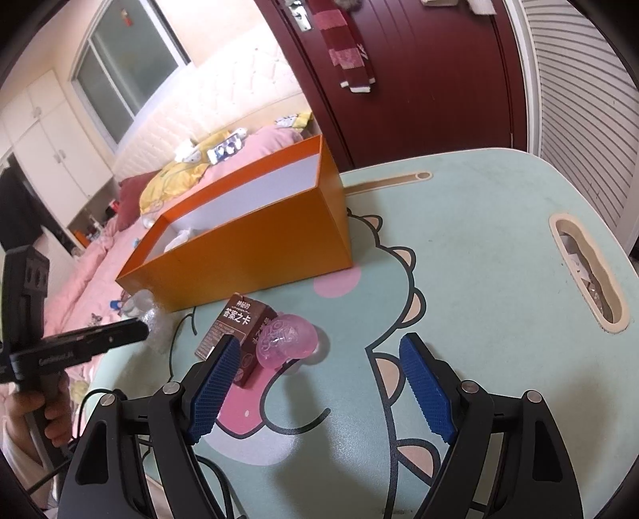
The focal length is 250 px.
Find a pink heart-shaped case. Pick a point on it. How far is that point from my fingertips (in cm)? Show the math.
Where the fingertips would meet: pixel (321, 338), depth ≈ 12.9 cm
Pink heart-shaped case: pixel (286, 339), depth ≈ 13.7 cm
Ahead = object depth - fingertip depth = 13.7 - 12.9 = 0.8 cm
Right of the fingertips ≈ -2.0 cm
Down from the fingertips ≈ 0.3 cm
Total distance = sqrt(ahead^2 + right^2 + down^2) = sqrt(0.8^2 + (-2.0)^2 + 0.3^2) = 2.2 cm
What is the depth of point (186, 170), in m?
0.802
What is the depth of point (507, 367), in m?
0.089
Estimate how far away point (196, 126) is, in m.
0.959
